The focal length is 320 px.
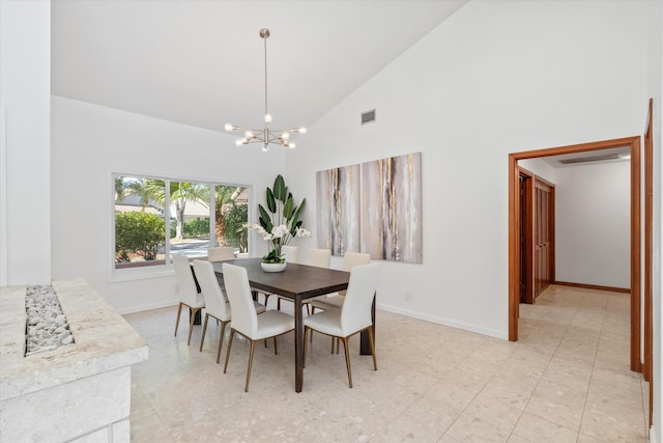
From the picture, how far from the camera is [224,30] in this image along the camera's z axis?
11.2ft

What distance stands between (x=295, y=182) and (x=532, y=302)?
444 centimetres

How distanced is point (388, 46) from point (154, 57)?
2.82 metres

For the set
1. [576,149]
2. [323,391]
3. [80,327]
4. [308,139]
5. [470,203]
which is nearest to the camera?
[80,327]

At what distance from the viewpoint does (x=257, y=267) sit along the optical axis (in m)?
3.67

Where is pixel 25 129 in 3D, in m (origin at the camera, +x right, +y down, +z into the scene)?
(-1.82, -0.55, 1.90)

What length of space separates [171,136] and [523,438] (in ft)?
17.3

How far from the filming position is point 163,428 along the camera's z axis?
2010 mm

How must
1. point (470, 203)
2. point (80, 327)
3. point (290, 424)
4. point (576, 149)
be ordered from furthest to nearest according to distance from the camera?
point (470, 203) → point (576, 149) → point (290, 424) → point (80, 327)

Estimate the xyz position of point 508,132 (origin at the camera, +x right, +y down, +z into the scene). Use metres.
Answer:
(1.90, -0.96, 3.43)

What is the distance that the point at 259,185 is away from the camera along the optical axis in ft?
19.4

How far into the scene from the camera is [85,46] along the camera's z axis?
10.8 feet

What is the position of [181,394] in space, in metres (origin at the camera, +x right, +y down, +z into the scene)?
(-1.12, 1.30, 2.40)

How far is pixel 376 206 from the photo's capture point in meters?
4.65

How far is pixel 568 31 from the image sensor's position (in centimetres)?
305

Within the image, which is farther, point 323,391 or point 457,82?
point 457,82

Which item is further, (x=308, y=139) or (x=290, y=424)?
(x=308, y=139)

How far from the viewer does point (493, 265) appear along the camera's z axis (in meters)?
3.55

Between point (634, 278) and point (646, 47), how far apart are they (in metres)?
1.89

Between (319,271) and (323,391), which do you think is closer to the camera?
(323,391)

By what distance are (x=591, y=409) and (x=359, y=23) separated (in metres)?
4.14

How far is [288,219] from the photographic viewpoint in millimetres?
5840

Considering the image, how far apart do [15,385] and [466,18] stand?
15.3ft
